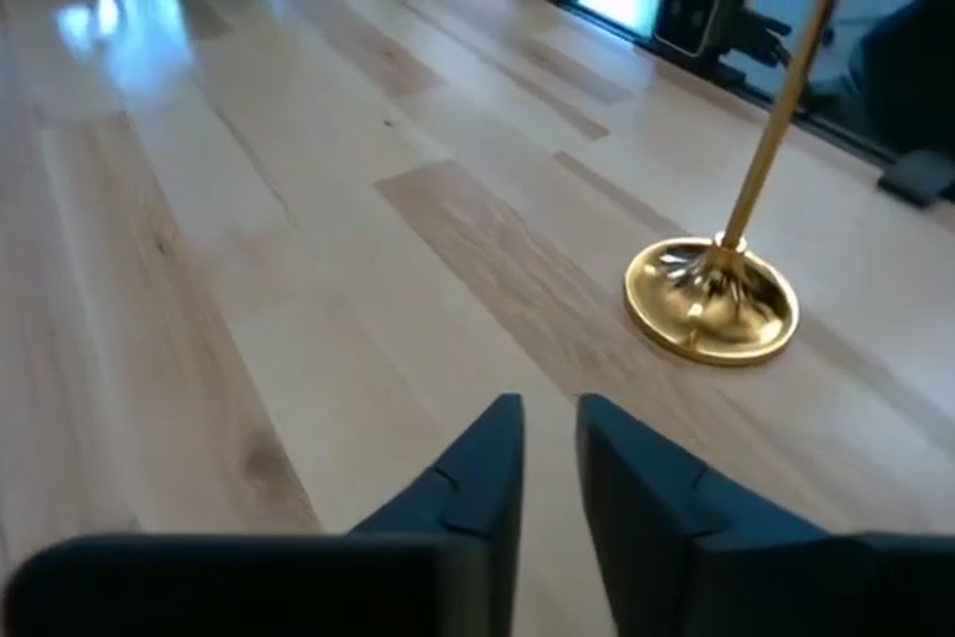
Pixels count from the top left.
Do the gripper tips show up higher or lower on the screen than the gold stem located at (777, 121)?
In the picture, the gripper tips appear lower than the gold stem located at (777, 121).
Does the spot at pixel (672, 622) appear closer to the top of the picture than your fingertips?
No.
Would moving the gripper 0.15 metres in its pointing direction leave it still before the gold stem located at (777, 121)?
No
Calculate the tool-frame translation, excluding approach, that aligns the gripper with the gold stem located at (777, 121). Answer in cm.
It's 7.1 centimetres to the right and 5.4 centimetres up.
